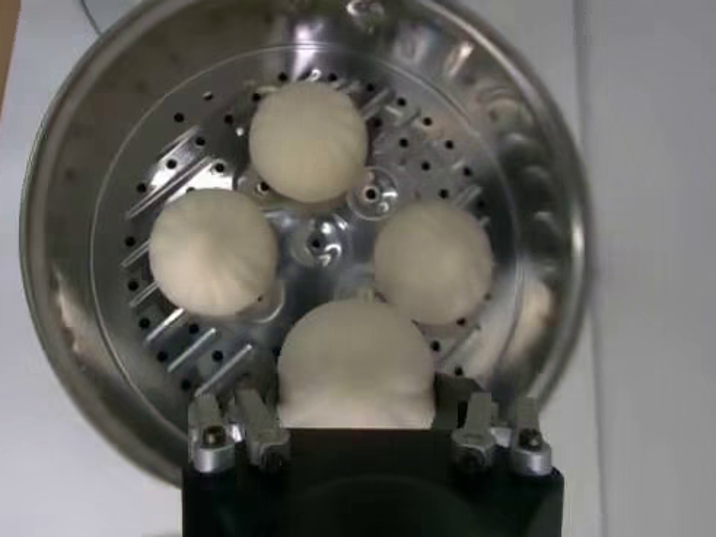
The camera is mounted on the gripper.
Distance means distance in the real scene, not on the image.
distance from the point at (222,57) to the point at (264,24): 36 mm
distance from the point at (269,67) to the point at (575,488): 451 mm
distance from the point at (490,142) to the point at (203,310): 209 mm
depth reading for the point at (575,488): 453 mm
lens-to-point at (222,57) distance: 318 mm
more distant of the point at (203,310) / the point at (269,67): the point at (269,67)
